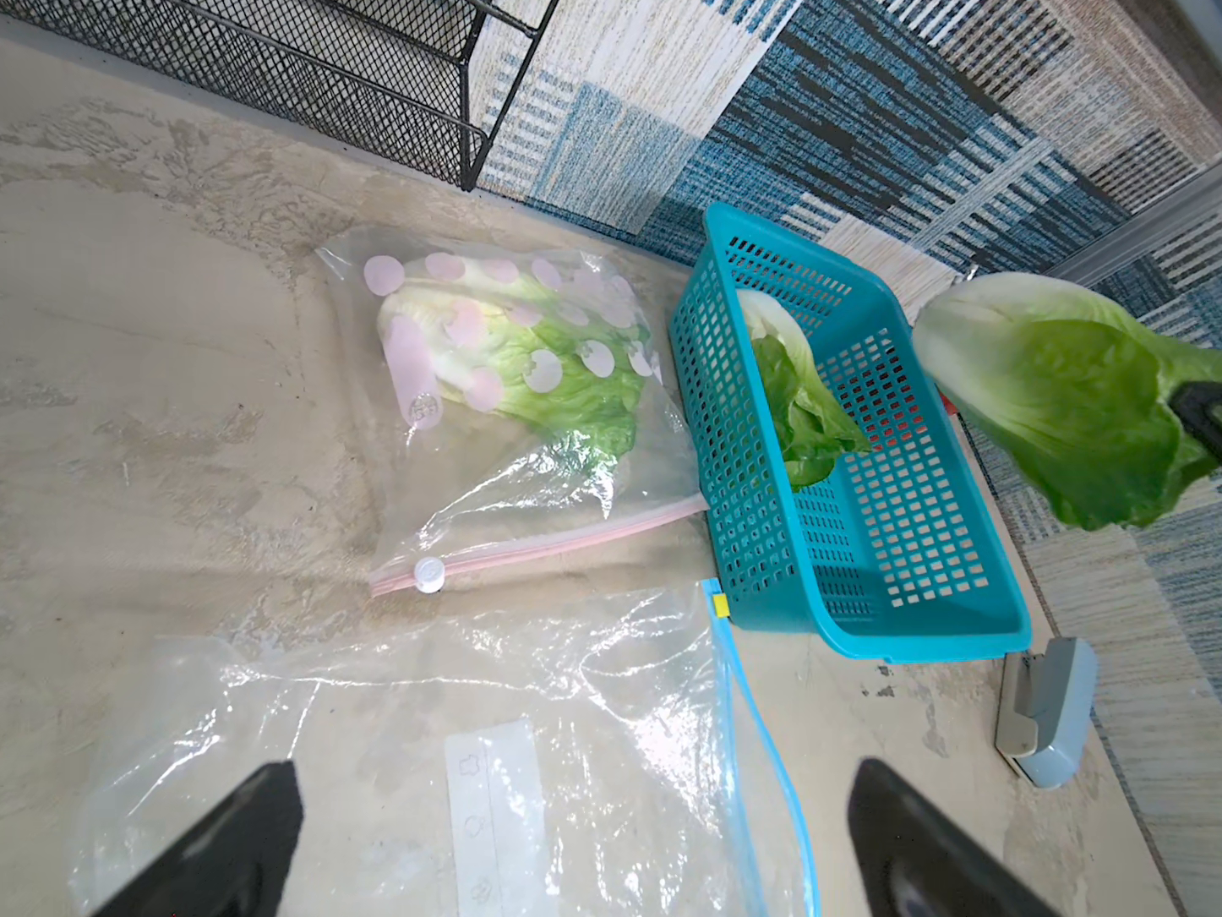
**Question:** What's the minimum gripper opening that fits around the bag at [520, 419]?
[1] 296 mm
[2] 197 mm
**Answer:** [2] 197 mm

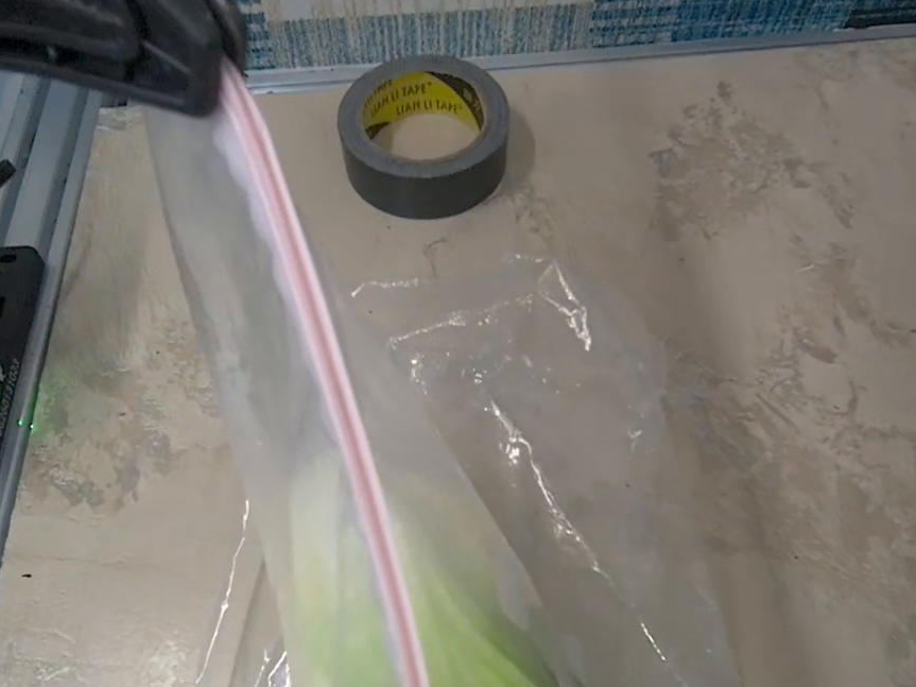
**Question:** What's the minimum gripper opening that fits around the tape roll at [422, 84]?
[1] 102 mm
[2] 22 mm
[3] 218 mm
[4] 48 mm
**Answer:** [1] 102 mm

